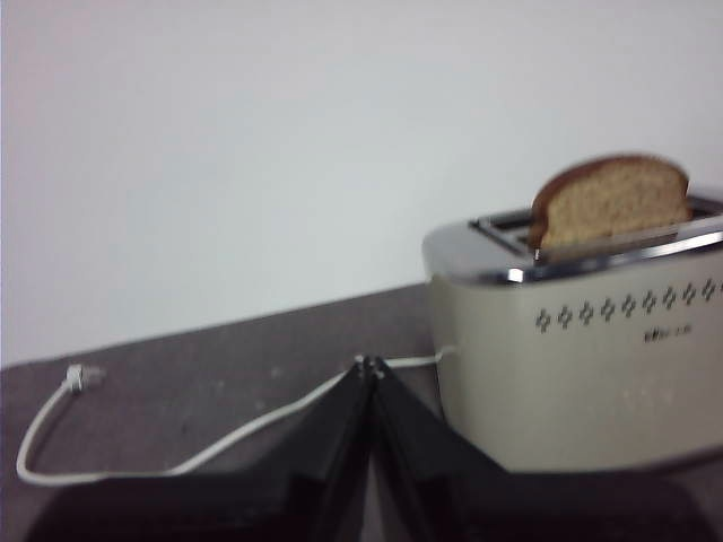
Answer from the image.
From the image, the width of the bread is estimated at 48 mm.
